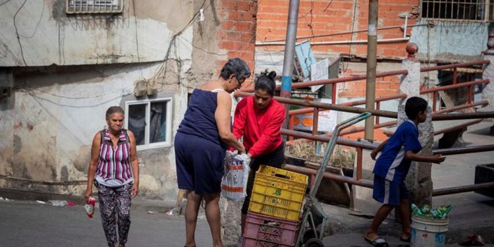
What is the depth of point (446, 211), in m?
6.14
